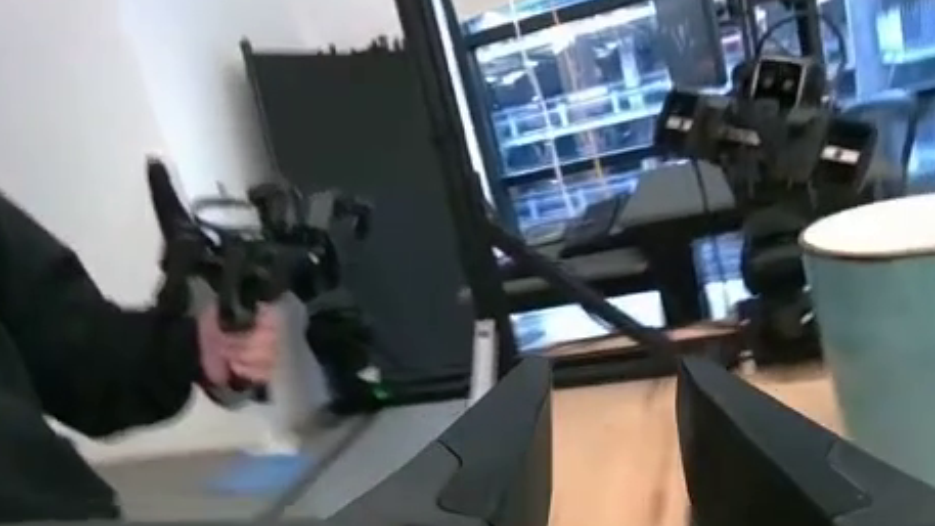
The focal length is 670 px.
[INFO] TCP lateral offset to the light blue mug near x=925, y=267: 128 mm to the right
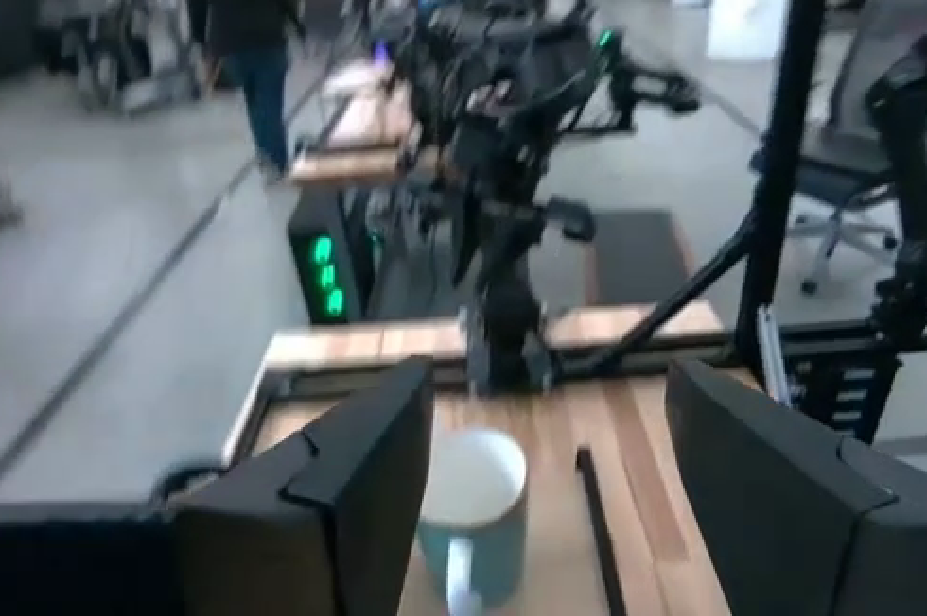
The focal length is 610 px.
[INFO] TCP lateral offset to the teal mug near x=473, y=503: 34 mm to the left
